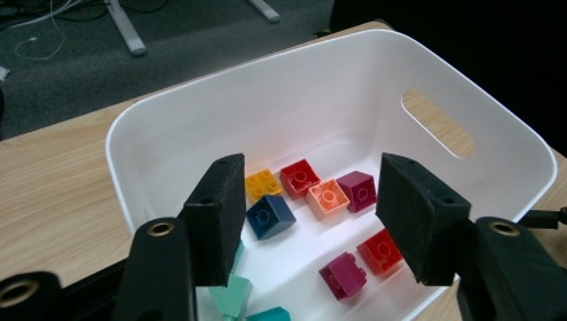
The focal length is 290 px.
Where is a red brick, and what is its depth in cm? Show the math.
Location: (298, 178)
Edges: (285, 188), (312, 170)
Span in pixels = √((312 - 285)² + (188 - 170)²) = 32 px
True span ≈ 3.6 cm
Distance from the camera = focal length × true span / span in pixels = 290 × 3.6 / 32 = 32.6 cm
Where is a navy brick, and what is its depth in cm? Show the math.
Location: (269, 217)
Edges: (251, 225), (287, 206)
Span in pixels = √((287 - 251)² + (225 - 206)²) = 41 px
True span ≈ 3.9 cm
Distance from the camera = focal length × true span / span in pixels = 290 × 3.9 / 41 = 27.6 cm
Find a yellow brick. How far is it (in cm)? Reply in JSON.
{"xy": [262, 183], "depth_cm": 29.8}
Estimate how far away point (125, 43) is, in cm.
138.2
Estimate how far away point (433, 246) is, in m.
0.074
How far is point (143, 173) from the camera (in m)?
0.207
